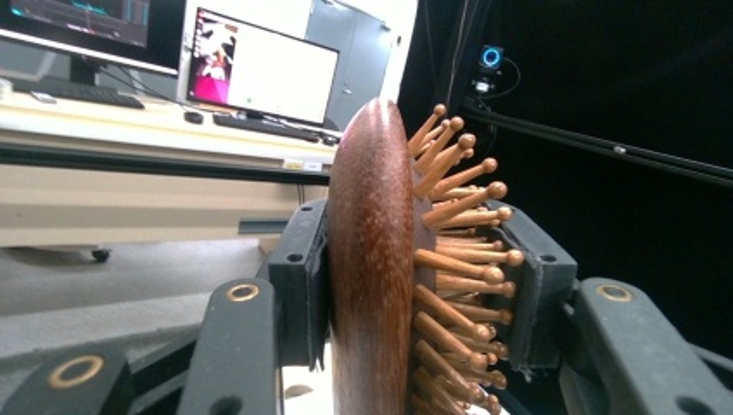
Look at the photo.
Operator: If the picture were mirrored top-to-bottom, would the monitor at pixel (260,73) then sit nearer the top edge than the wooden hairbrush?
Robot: no
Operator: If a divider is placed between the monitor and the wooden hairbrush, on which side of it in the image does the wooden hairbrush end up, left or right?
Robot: right
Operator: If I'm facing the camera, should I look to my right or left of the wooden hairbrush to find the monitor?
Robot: right
